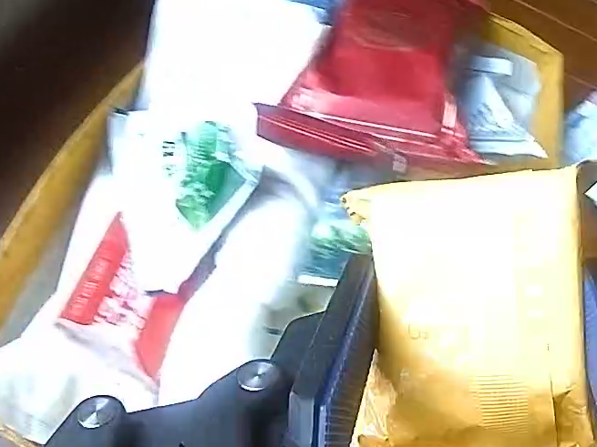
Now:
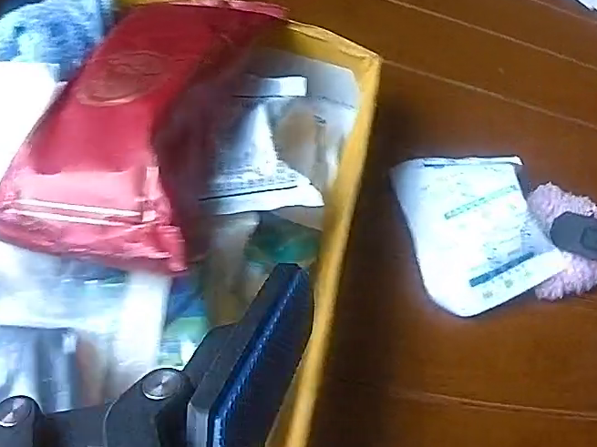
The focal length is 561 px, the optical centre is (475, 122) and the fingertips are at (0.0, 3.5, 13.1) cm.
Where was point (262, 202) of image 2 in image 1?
[502, 148]
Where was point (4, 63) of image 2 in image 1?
out of view
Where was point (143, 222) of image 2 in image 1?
[441, 143]
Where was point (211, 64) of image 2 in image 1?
[452, 33]
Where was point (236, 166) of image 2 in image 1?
[474, 118]
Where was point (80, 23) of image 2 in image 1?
out of view
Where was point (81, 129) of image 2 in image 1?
[367, 64]
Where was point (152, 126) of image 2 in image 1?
[438, 72]
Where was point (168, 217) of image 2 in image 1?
[460, 141]
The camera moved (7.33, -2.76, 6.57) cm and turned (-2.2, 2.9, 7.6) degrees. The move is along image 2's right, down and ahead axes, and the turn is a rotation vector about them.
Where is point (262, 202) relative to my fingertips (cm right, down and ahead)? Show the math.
Same point in image 1: (502, 148)
Lens distortion: large, but it mostly cancels out here
With the camera's turn undone = (502, 148) rotated by (2.2, -2.9, -7.6) degrees = (475, 125)
Disparity in x = 475 − 262 = 213 px
Pixels from centre = 475 − 475 = 0 px
Depth = (focal length × move right − pixels from centre × move ahead) ÷ disparity = (561 × 7.33 − 0 × 6.57) ÷ 213 = (4112.13 − 0) ÷ 213 = 4112.13 ÷ 213 = 19.3 cm
Right of the camera ≈ -7.7 cm
Down from the camera ≈ 2.9 cm
Offset = (right, down, depth) − fingertips = (-7.7, 2.9, 19.3) − (0.0, 3.5, 13.1) = (-7.7, -0.6, 6.2) cm
Between the fingers? no
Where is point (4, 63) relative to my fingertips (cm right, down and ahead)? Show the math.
Same point in image 1: out of view, so can't triangulate
Depth by eye ≈ 16.2 cm
Right of the camera ≈ -18.6 cm
Down from the camera ≈ -2.4 cm
Offset = (right, down, depth) − fingertips = (-18.6, -2.4, 16.2) − (0.0, 3.5, 13.1) = (-18.6, -5.9, 3.1) cm
Between the fingers? no
